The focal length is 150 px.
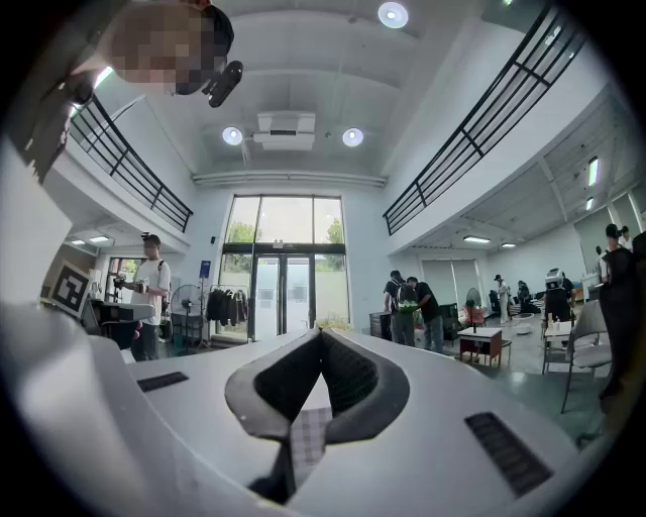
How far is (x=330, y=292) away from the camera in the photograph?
3781mm

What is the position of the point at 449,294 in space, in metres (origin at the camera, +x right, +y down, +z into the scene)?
(4.026, 1.245, 3.974)

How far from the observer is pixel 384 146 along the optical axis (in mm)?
3747

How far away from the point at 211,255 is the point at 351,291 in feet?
11.838

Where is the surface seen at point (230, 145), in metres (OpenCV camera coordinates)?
(-2.761, -3.257, 3.533)

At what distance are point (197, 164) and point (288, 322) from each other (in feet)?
17.071

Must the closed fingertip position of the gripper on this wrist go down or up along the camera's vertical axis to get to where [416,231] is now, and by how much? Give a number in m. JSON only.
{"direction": "up", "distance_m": 0.547}

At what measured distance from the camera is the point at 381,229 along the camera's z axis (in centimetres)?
420.7

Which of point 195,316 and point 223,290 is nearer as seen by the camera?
point 195,316

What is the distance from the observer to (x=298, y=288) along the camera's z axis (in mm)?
3734

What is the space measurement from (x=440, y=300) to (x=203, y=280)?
6.552m

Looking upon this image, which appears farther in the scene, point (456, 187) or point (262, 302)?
point (262, 302)

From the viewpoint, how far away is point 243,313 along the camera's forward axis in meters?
3.058

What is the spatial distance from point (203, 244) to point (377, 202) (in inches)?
201.38

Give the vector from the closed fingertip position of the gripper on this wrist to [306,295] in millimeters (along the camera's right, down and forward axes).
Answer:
(-422, 942, 3596)

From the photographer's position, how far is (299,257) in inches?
156.26

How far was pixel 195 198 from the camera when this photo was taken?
3671mm

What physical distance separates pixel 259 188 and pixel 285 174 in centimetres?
87.7

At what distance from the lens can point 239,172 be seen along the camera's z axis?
11.806 feet

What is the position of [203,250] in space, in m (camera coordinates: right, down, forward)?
(-3.080, -0.115, 3.315)

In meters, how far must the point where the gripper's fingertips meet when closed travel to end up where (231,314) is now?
3.523

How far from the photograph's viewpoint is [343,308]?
12.121 feet

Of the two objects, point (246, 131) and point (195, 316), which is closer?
point (195, 316)

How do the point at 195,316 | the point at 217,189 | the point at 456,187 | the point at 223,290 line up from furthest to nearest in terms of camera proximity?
the point at 217,189
the point at 223,290
the point at 195,316
the point at 456,187

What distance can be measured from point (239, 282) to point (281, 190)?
285.1 centimetres

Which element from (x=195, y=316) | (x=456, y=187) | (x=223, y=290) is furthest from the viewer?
(x=223, y=290)

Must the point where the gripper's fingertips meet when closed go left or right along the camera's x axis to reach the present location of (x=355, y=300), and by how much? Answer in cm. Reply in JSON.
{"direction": "right", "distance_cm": 78.4}
